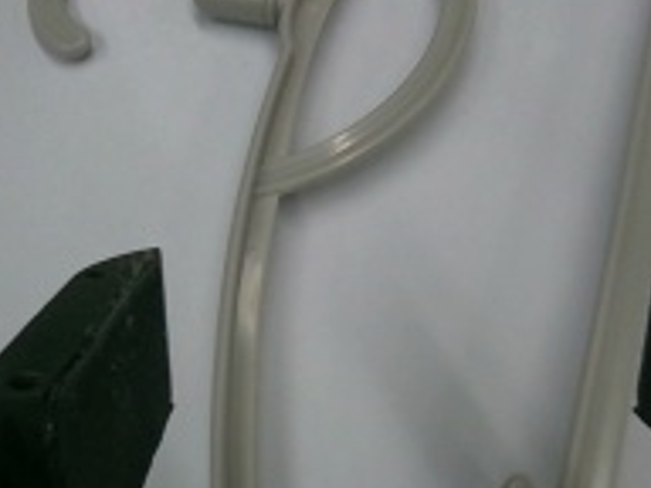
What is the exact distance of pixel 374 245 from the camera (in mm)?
180

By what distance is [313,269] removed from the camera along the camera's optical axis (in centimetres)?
17.9

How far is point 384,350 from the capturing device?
0.168m

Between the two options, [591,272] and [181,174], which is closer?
[591,272]

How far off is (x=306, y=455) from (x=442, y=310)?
4.5 centimetres

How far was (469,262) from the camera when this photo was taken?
0.176m

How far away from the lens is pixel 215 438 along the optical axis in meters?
0.157

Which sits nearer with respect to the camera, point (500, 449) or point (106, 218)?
point (500, 449)

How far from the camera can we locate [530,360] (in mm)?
164

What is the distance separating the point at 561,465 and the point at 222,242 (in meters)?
0.094

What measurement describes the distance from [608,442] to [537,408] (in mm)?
19

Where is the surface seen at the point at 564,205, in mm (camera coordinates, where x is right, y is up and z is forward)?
(59, 10, 181)

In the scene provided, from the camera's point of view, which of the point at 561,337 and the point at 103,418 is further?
the point at 561,337

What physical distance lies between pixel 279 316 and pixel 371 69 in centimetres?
7.6

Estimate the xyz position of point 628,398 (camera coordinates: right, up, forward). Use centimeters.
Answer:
(6.2, -3.2, 14.9)

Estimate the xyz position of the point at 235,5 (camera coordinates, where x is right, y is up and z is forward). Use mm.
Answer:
(-25, 68, 210)

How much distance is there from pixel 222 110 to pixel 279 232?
0.042 m

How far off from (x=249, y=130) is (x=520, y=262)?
7.9cm

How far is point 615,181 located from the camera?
7.19 inches

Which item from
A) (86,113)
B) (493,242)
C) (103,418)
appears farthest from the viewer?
(86,113)

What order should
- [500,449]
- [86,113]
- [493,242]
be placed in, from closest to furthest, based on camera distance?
[500,449] < [493,242] < [86,113]

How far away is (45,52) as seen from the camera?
0.218 metres

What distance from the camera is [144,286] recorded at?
90 millimetres
